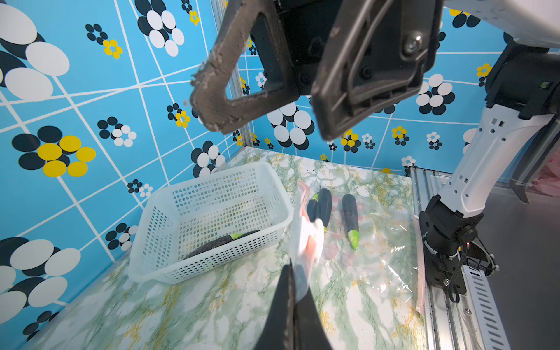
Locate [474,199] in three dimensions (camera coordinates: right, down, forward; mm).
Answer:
(335, 60, 355)

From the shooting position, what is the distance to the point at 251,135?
39.24 inches

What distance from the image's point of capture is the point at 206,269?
469 mm

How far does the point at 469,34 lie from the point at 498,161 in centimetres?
40.0

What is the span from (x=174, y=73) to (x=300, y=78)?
64.8cm

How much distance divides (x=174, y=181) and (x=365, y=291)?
2.121 ft

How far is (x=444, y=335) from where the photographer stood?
361 millimetres

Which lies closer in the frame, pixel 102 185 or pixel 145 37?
pixel 102 185

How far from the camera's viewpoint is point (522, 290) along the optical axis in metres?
0.407

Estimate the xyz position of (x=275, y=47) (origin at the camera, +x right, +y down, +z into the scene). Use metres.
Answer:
(-0.008, -0.061, 0.109)

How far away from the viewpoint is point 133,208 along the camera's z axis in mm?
563

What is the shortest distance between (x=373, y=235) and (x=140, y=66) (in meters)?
0.761

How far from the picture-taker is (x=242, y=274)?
0.472 meters

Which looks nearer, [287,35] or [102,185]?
[287,35]

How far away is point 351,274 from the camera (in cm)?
45.6

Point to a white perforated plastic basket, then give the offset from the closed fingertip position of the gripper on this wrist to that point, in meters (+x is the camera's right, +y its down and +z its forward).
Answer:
(212,212), offset (-0.247, 0.093, 0.532)

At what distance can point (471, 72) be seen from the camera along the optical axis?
550mm

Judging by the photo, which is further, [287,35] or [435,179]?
[435,179]
